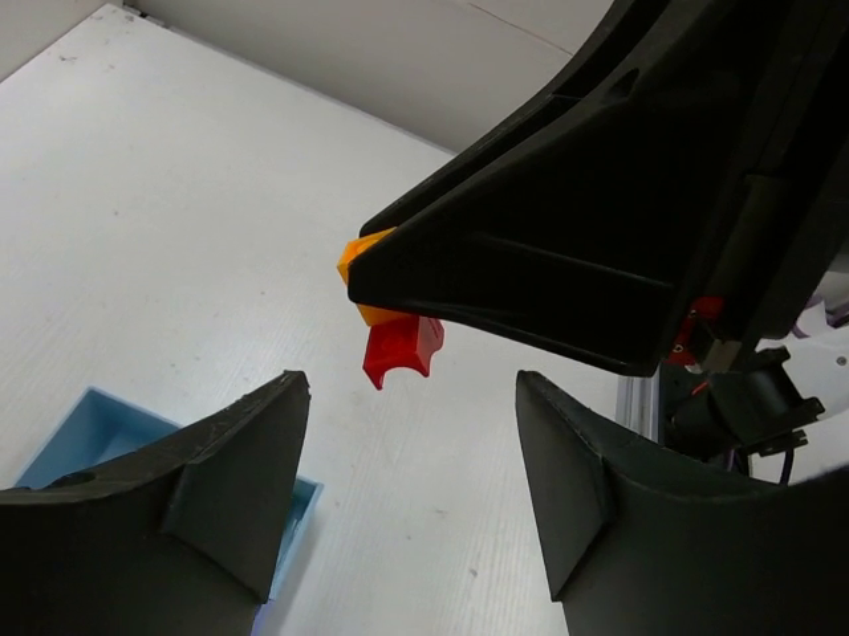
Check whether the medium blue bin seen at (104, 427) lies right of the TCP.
nope

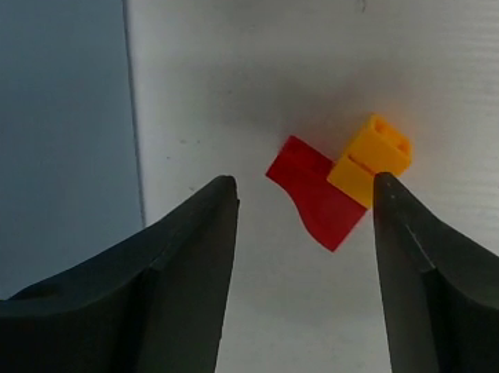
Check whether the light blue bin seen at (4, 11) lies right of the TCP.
nope

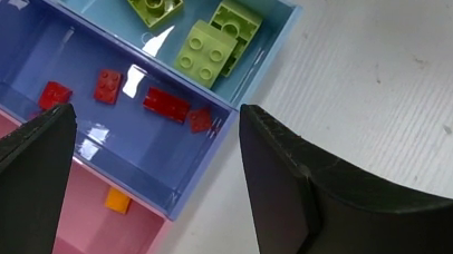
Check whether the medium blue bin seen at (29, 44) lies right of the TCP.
nope

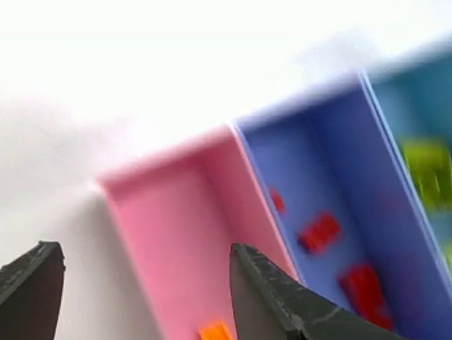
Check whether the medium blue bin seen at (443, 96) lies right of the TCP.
yep

